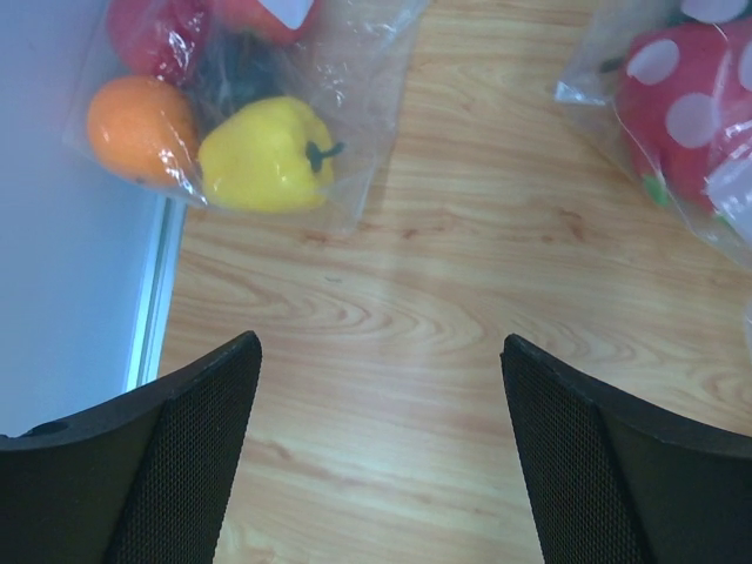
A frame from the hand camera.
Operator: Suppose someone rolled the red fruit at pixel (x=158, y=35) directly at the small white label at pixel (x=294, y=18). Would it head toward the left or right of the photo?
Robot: right
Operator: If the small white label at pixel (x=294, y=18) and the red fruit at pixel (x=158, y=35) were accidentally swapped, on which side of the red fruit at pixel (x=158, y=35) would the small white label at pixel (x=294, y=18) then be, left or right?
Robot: left
